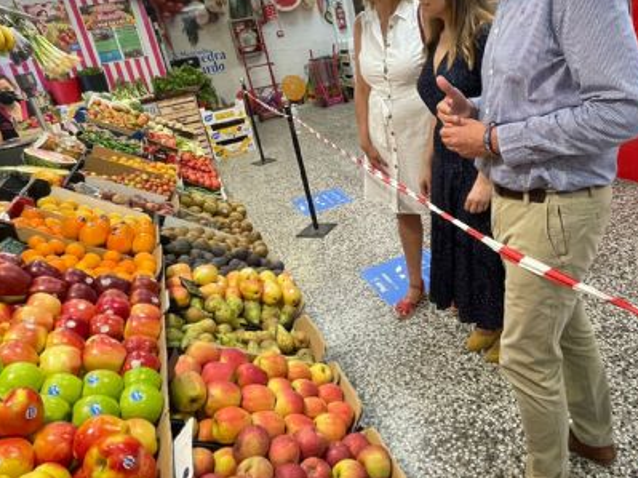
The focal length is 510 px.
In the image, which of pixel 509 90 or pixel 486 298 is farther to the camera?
pixel 486 298

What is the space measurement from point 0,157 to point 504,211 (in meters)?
3.94

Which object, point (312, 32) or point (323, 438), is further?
point (312, 32)

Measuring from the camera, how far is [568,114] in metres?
1.04

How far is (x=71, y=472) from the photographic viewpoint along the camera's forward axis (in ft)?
4.34

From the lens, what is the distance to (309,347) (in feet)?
8.11

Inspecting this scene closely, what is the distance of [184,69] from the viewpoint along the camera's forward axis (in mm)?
9435

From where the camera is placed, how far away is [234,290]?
2.62m

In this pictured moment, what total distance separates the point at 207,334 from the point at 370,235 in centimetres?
208

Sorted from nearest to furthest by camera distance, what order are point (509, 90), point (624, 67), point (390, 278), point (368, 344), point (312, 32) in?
point (624, 67) < point (509, 90) < point (368, 344) < point (390, 278) < point (312, 32)

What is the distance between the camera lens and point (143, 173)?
4.40 meters

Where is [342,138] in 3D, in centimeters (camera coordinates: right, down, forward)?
(39, -155, 777)

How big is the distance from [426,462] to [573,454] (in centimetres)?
54

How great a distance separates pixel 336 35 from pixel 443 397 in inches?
488

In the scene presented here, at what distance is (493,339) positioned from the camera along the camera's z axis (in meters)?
2.45

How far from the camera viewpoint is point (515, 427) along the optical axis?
6.58 ft

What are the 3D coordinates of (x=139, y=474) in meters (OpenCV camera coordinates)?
(-0.39, 0.53, 1.26)

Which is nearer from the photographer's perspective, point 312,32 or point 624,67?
point 624,67

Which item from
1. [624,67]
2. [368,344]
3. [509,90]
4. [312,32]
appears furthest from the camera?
[312,32]

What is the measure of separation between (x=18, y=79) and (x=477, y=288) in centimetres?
465

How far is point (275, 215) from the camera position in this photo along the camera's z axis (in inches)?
200

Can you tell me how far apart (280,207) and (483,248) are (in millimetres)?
3282

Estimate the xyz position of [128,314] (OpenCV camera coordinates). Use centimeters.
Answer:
(-69, 27, 204)
